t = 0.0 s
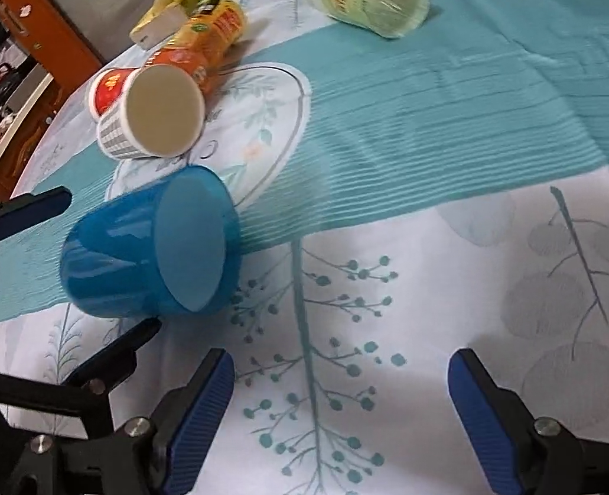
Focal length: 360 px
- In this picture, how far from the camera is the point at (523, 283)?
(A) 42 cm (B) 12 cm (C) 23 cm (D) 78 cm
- (B)
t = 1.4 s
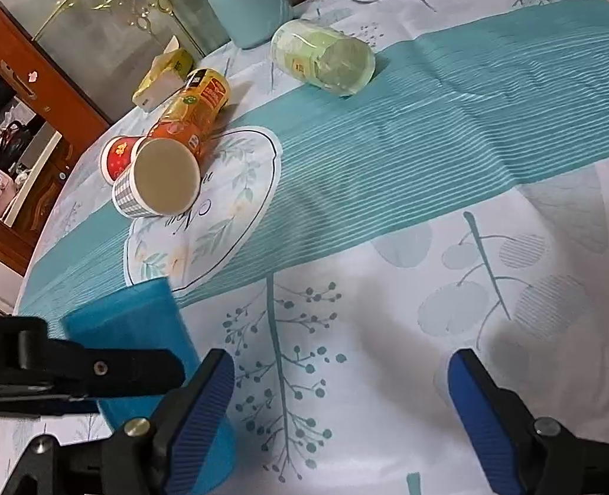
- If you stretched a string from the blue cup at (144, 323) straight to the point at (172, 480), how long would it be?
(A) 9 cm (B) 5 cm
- (A)
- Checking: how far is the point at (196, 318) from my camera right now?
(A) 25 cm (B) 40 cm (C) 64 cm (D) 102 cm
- (A)
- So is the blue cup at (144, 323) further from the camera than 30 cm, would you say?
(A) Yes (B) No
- (B)
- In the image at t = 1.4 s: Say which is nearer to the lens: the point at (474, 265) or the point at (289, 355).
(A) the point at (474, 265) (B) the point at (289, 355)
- (A)
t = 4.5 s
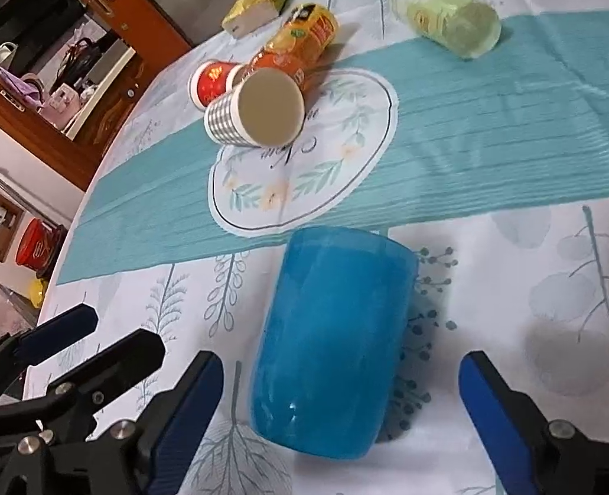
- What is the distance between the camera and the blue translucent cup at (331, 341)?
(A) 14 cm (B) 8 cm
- (A)
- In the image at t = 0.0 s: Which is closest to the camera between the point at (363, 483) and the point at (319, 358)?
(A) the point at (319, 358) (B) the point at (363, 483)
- (B)
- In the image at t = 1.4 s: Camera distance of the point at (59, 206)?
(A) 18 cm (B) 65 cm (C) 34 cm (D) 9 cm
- (B)
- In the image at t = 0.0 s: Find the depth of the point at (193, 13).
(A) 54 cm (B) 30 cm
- (B)
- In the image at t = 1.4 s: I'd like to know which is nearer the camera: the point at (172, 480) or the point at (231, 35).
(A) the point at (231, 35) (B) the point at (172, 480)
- (B)
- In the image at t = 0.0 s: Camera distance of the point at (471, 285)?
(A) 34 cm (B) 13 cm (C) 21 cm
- (B)
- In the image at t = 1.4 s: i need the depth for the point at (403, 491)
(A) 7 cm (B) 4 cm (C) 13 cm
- (C)
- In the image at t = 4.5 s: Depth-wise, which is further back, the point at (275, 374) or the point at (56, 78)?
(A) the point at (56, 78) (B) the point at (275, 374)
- (A)
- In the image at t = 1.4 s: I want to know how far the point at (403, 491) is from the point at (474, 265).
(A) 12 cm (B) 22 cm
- (A)
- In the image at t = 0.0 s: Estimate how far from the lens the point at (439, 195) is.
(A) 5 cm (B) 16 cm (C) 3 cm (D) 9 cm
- (B)
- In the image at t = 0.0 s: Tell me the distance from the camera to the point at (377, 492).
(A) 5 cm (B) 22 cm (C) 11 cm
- (C)
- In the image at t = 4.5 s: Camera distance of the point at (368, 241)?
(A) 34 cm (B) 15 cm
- (B)
